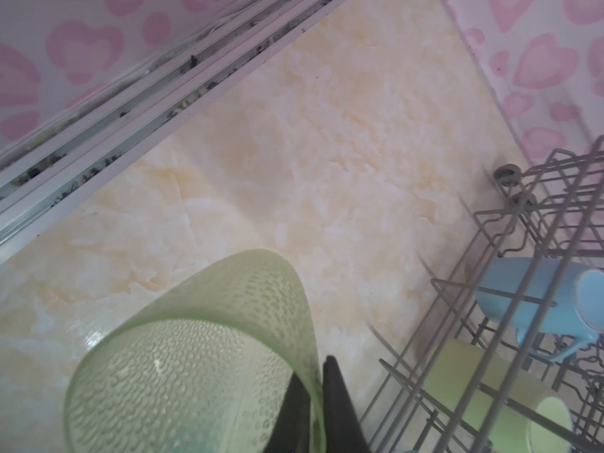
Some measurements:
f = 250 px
| 3D dist point x=276, y=189 to point x=399, y=153 | 17.5 cm. |
| 3D distance between point x=566, y=331 and point x=90, y=211 | 46.5 cm. |
| point x=566, y=331 camera range | 24.3 cm. |
| which farther point x=273, y=14 vs point x=276, y=189 | Point x=273, y=14. |
| point x=399, y=153 depth from viewpoint | 33.3 cm. |
| point x=90, y=211 z-depth | 22.8 cm. |
| more distant: point x=402, y=182 or point x=284, y=196 | Point x=402, y=182. |
